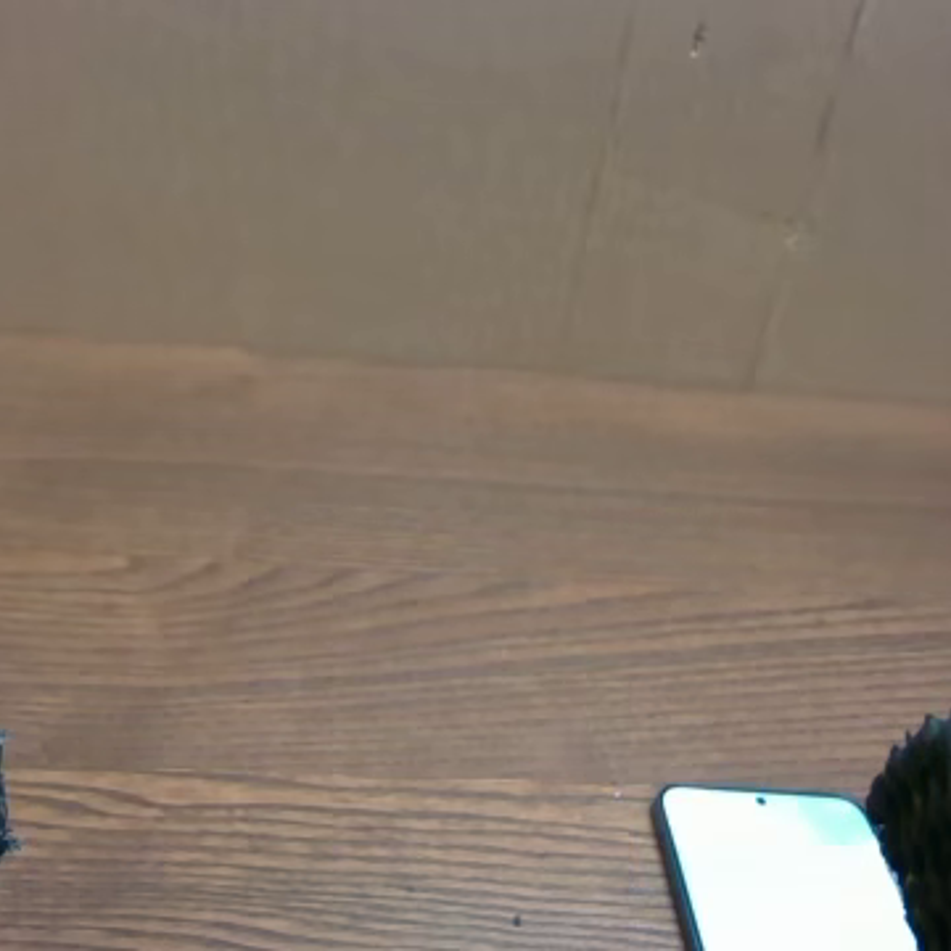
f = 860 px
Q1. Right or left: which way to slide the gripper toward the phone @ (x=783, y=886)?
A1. Going by the photo, right.

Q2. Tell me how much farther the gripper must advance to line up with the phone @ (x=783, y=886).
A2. Around 11.8 cm forward.

